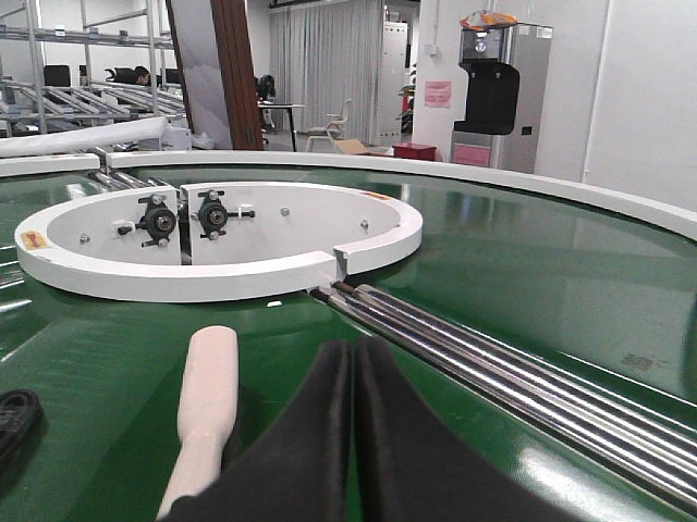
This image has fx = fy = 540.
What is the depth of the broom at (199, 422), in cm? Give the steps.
True size ≈ 3.6 cm
Edge pixels: (178, 419), (232, 429)
Size in the image = √((232 - 178)² + (429 - 419)²) = 55 px
Depth = focal length × true size / size in the image = 540 × 3.6 / 55 = 35.3 cm
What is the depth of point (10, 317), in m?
0.589
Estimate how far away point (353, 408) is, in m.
0.109
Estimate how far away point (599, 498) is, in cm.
35.7
